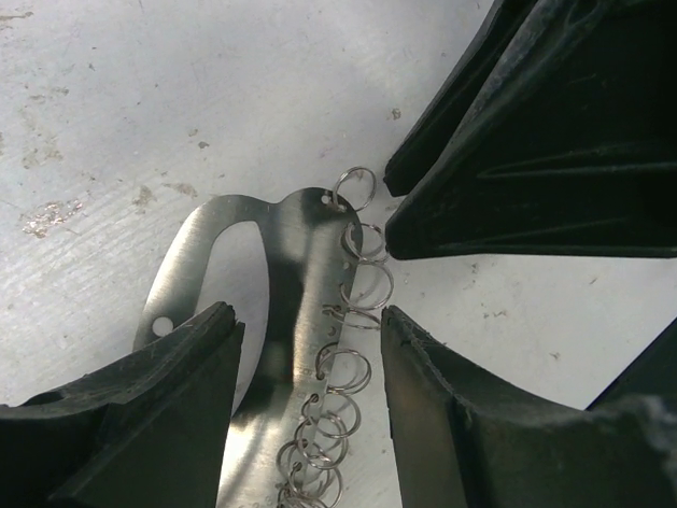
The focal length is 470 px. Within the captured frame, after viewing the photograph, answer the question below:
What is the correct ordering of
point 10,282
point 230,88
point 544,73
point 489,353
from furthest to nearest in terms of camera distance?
point 489,353 → point 230,88 → point 10,282 → point 544,73

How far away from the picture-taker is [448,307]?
23.4cm

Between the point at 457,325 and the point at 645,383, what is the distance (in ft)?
0.456

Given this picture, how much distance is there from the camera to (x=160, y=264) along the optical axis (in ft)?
0.610

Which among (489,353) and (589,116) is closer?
(589,116)

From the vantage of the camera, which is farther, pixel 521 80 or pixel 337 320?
pixel 337 320

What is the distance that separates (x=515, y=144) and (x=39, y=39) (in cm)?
17.7

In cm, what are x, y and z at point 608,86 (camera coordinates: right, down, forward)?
(6.5, -4.0, 11.3)

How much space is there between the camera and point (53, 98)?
17.5 cm

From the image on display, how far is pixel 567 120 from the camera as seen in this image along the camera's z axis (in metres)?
0.119

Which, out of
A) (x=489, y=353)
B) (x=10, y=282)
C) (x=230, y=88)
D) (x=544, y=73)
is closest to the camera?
(x=544, y=73)

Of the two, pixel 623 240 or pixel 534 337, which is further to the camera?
pixel 534 337

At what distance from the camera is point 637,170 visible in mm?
118

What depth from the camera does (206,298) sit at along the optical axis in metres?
0.192

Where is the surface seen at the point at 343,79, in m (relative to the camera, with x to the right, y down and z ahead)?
(0.002, -0.082, 0.220)

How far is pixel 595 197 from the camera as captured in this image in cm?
12.7

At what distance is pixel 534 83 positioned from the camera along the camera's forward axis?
0.115 metres

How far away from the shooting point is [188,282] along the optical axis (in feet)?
0.622

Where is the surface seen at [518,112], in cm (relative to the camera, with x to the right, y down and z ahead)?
(4.6, -3.6, 12.0)

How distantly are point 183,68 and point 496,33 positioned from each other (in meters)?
0.123

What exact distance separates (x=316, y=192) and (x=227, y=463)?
0.123m

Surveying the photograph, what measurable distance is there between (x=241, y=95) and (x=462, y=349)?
161 mm

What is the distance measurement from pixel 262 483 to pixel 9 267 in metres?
0.132
